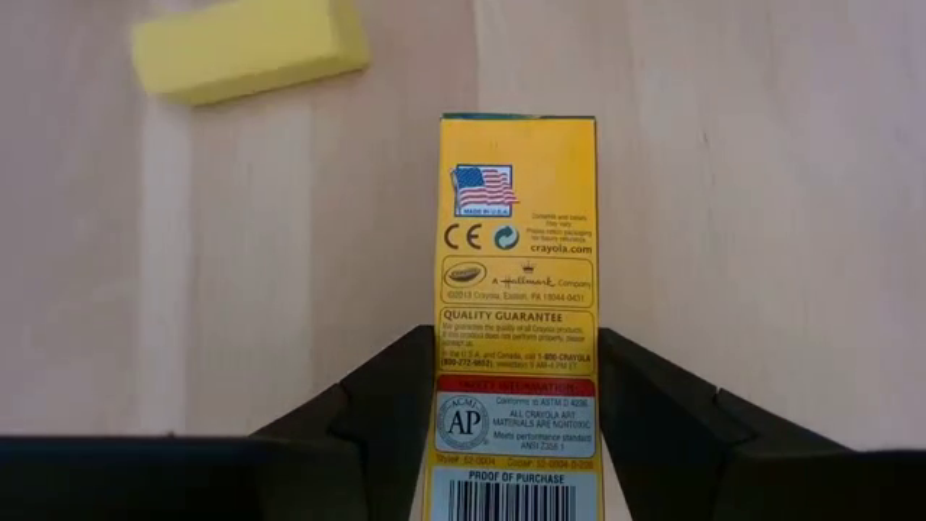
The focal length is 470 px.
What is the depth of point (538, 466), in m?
0.092
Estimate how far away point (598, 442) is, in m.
0.093
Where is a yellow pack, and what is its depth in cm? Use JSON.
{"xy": [518, 304], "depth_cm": 9.7}
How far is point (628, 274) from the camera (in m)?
0.134
